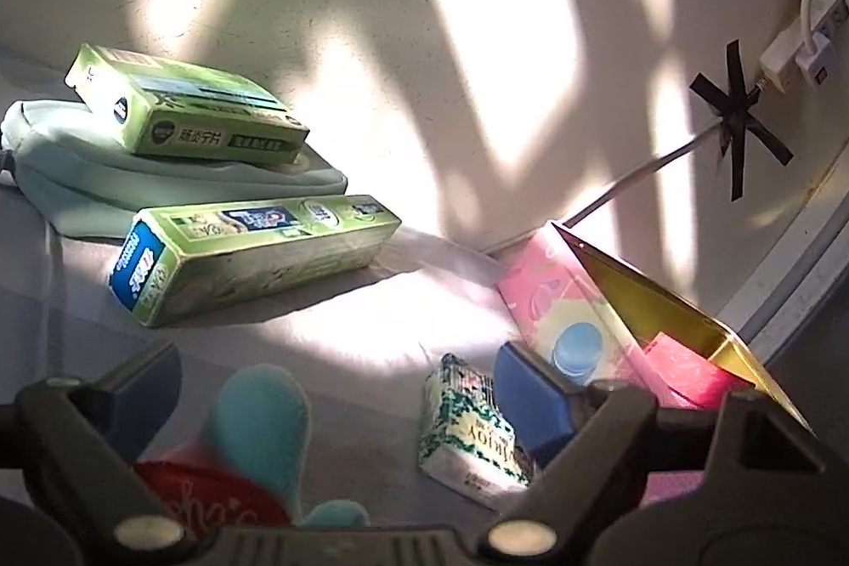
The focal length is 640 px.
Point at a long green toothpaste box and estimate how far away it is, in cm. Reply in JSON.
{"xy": [187, 260], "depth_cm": 23.6}
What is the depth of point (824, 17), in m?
0.463
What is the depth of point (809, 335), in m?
0.651
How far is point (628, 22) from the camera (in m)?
0.479
